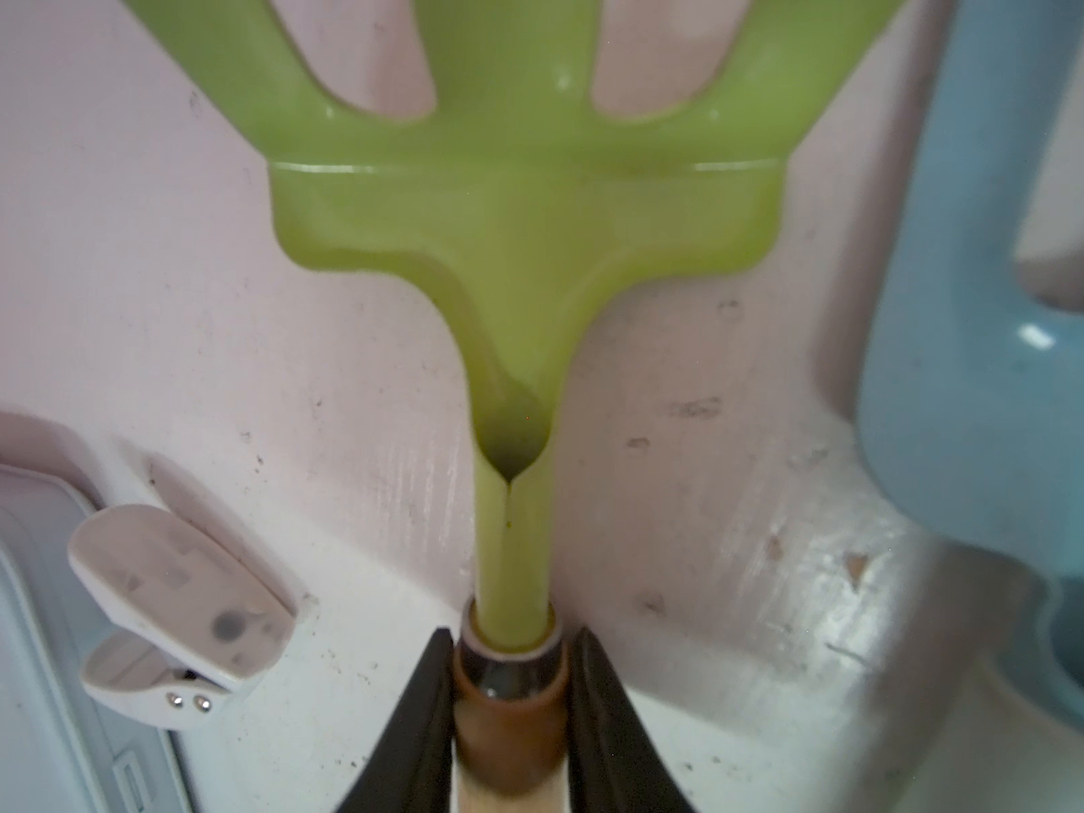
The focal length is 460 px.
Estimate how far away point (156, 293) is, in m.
0.110
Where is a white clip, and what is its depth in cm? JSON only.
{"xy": [206, 624], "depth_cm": 11.4}
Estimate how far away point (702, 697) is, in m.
0.090
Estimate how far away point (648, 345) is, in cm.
7.6
